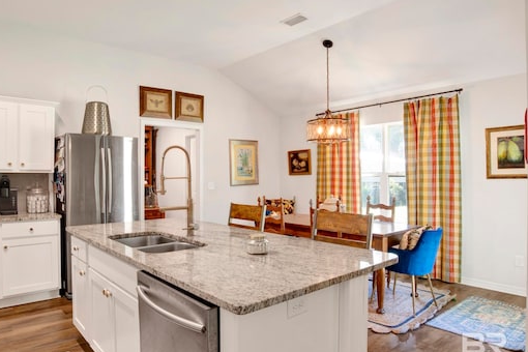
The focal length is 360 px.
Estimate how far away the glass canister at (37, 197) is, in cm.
403.9
